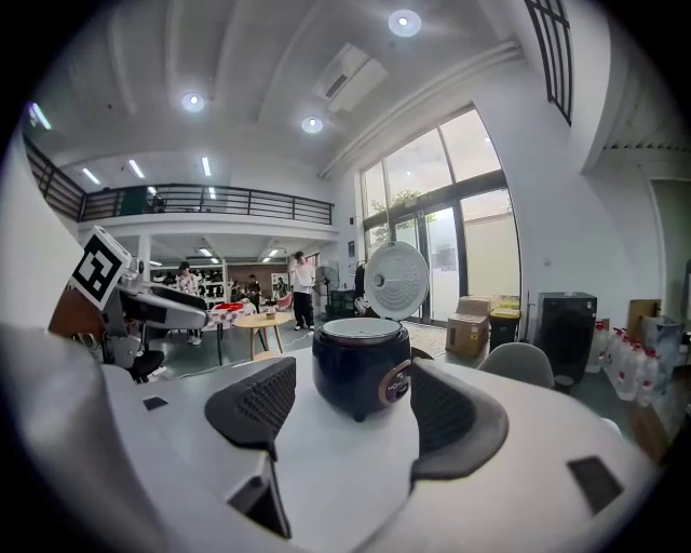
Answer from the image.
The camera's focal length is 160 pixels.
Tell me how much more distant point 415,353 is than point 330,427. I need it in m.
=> 0.56
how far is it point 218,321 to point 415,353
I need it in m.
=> 2.73
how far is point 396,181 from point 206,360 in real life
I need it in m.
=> 6.24
